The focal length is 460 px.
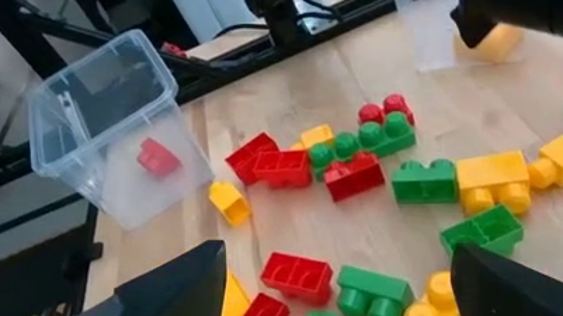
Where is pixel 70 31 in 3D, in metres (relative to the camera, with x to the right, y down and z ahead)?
(-0.313, -0.187, 0.695)

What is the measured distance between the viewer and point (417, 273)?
1.373 ft

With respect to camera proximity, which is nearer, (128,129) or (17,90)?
(128,129)

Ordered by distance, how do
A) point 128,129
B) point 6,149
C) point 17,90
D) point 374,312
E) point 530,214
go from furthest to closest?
point 17,90
point 6,149
point 128,129
point 530,214
point 374,312

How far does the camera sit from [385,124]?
1.749 feet

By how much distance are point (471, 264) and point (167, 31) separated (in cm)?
308.9

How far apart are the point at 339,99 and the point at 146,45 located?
28.3 centimetres

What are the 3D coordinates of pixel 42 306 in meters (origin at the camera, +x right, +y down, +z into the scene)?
(-0.978, 0.612, 1.863)

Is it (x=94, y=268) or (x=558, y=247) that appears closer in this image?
(x=558, y=247)

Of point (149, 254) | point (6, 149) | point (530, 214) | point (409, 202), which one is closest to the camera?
point (530, 214)

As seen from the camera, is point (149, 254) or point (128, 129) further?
point (149, 254)

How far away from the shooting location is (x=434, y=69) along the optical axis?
0.617m

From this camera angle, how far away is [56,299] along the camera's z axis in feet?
6.112

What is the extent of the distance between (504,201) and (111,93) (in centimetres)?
58.8

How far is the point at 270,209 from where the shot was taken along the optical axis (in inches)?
21.52

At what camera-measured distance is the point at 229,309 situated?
0.430m

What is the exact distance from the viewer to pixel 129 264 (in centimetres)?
57.1

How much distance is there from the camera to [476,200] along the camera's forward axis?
417 mm

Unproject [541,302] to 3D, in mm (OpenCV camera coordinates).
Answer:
(42, 24, 71)

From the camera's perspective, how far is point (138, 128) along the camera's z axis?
20.65 inches

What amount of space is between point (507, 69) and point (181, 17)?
2629mm

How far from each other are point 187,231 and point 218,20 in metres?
2.052

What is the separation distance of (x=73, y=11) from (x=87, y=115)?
9.076 ft
